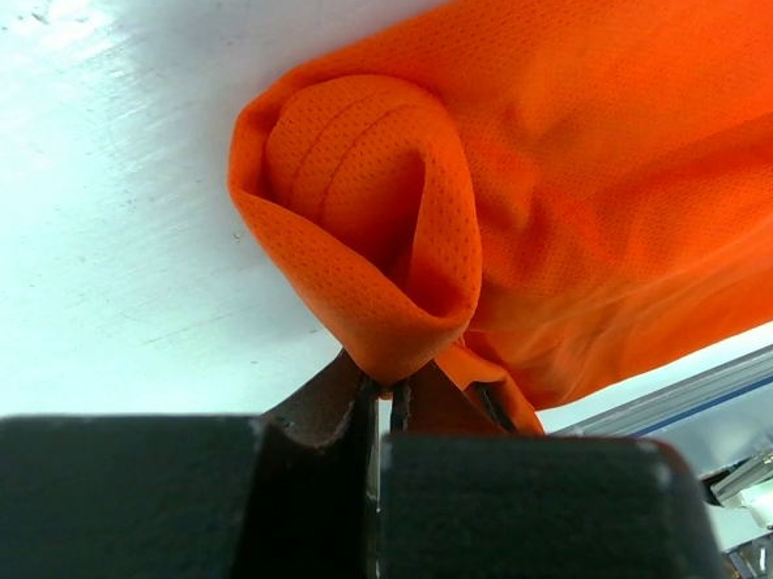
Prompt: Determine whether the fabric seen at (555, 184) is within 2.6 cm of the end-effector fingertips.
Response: No

